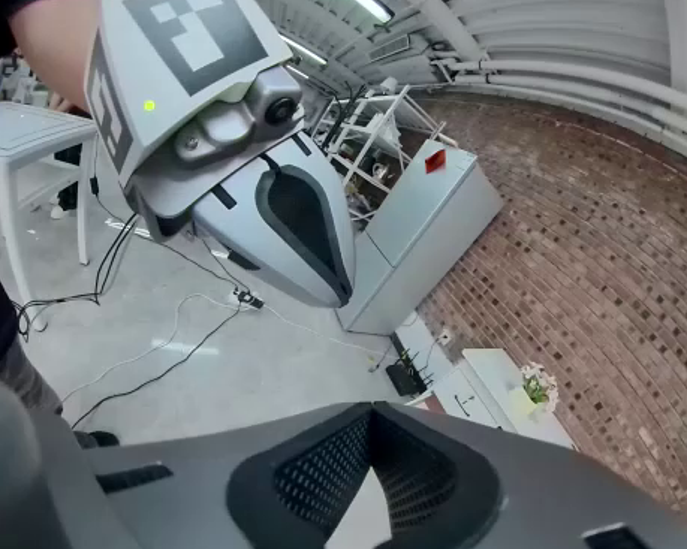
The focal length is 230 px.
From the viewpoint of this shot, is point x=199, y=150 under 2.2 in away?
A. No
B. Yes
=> A. No
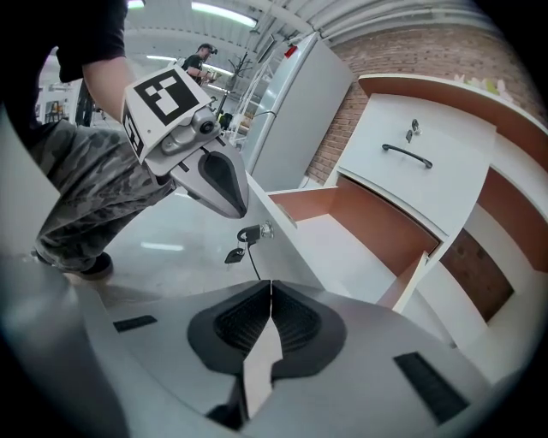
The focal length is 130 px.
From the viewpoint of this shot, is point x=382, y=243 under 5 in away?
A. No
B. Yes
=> A. No
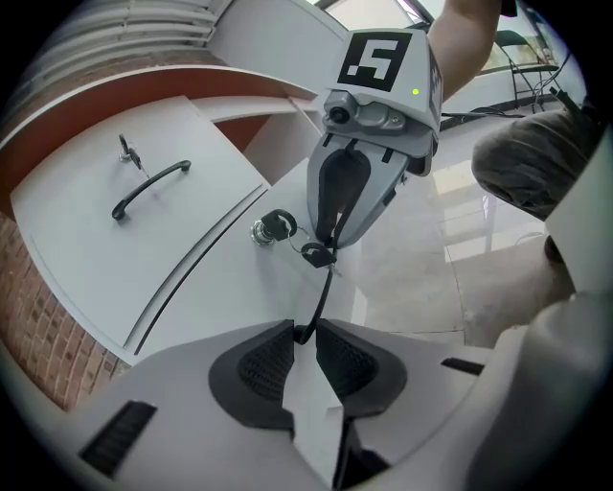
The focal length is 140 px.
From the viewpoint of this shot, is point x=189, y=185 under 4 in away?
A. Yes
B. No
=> B. No
